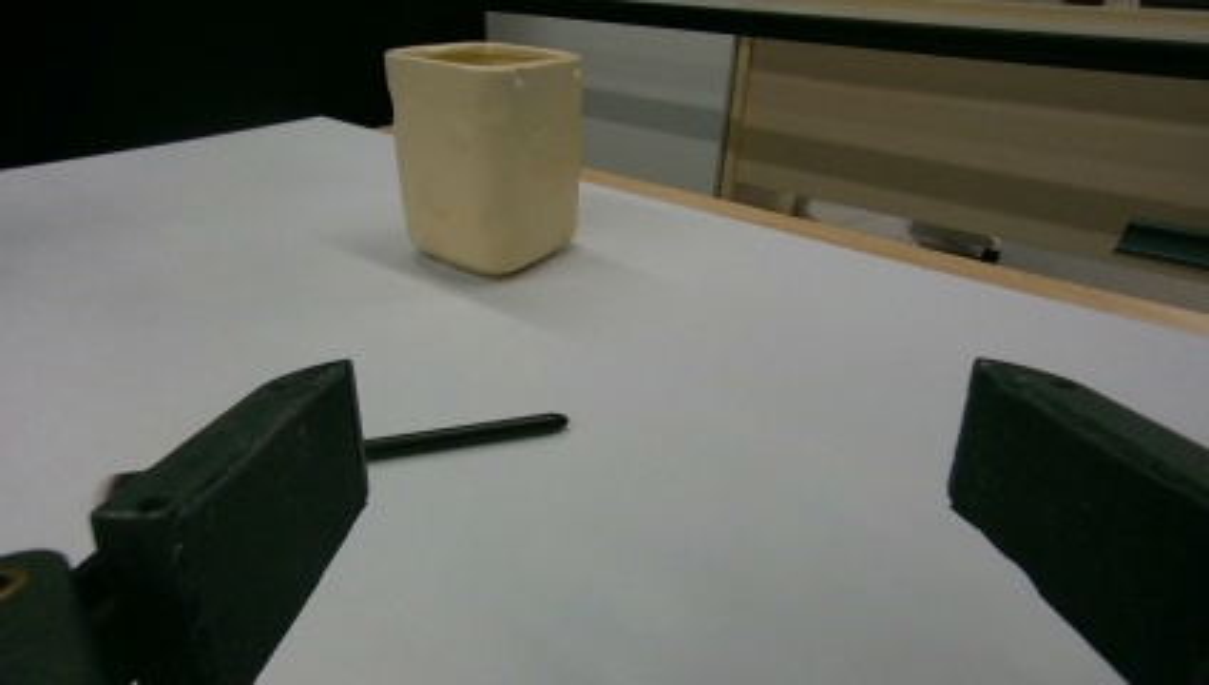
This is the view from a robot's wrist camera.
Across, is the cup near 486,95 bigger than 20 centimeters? no
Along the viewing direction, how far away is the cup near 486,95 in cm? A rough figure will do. approx. 28 centimeters
